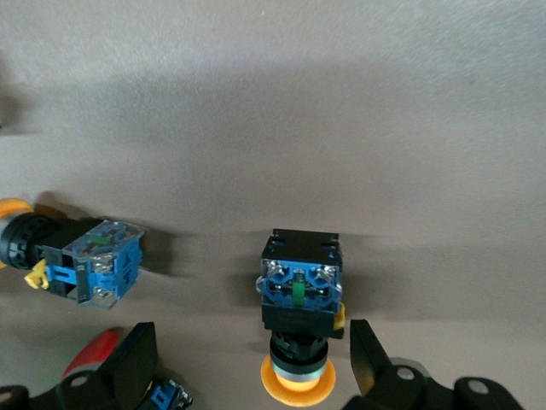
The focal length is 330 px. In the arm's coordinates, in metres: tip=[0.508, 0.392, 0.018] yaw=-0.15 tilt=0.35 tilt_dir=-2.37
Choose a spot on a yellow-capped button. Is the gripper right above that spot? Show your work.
Yellow-capped button: at (299, 317)
Where the gripper would land: (263, 300)
Gap right in the image ≈ 0.024 m
Gap up in the image ≈ 0.017 m, ignoring height (the point only appears below the landing spot because of the viewpoint)
Image right, in the arm's axes = (cos(yaw), sin(yaw)) = (cos(-0.15), sin(-0.15)) = (0.989, -0.149)
Image up, in the arm's axes = (-sin(yaw), cos(yaw)) = (0.149, 0.989)
Move = gap right * image right + gap up * image up = 0.024 * (0.989, -0.149) + 0.017 * (0.149, 0.989) = (0.026, 0.013) m
New position = tip + move = (0.508, 0.392) + (0.026, 0.013) = (0.534, 0.405) m
Distance to move = sqrt(0.026^2 + 0.013^2) = 0.029 m
Lined up (within 0.02 m)? 0.029 >= 0.02, so no
